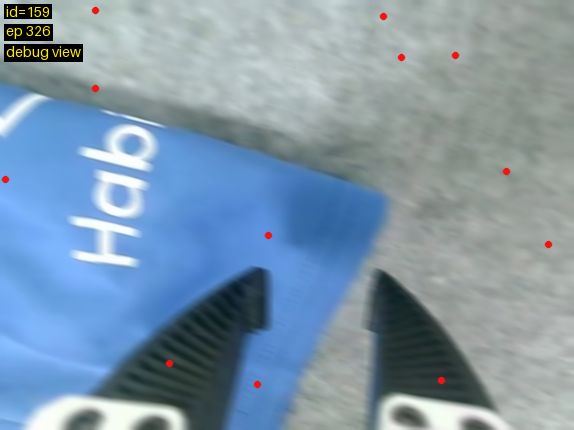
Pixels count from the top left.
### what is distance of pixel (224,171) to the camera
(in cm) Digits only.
12.1

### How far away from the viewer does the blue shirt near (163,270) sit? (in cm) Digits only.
13.4

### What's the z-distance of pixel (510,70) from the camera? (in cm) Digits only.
13.6

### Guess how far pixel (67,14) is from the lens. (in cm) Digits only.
12.8

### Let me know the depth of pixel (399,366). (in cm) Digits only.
8.9

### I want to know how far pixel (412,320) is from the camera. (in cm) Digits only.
10.4

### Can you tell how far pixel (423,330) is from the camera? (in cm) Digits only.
10.0

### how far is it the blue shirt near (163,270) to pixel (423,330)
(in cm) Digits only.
8.4

